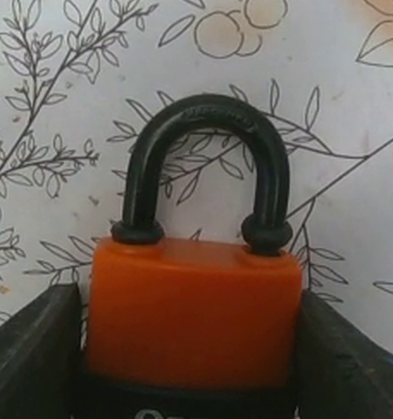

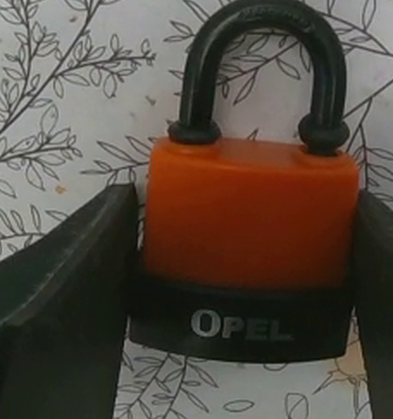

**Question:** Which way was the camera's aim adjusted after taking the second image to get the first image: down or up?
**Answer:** up

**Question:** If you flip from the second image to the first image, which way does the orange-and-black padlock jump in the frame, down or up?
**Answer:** down

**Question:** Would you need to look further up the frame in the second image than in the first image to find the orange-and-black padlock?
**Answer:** yes

